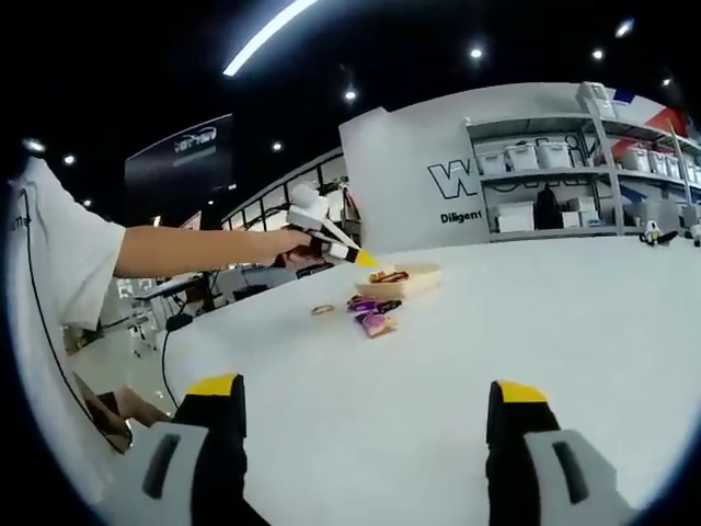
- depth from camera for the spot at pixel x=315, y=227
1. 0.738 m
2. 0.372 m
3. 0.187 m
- 2
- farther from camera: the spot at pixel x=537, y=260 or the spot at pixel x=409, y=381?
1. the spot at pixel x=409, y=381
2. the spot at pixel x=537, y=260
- 2
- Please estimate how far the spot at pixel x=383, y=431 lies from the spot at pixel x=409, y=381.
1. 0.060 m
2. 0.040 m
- 1
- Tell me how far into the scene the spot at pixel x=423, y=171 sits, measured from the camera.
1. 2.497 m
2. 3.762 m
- 1
